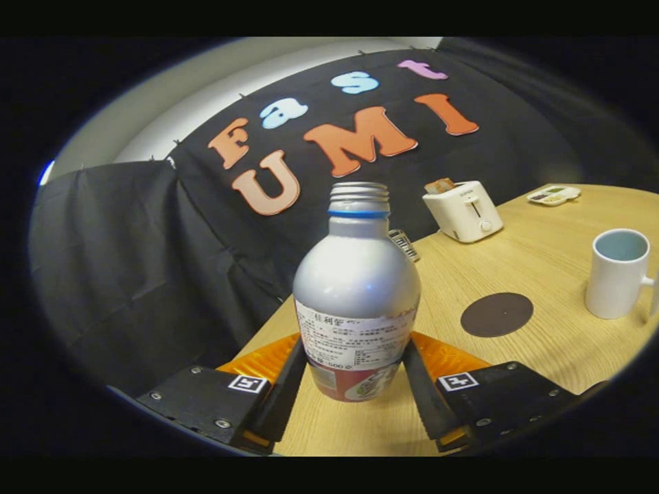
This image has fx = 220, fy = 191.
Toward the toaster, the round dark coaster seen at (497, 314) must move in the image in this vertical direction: up.
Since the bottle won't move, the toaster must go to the left in the image to meet it.
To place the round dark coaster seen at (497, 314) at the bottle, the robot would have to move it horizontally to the left in the image.
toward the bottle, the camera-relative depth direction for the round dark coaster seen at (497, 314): closer
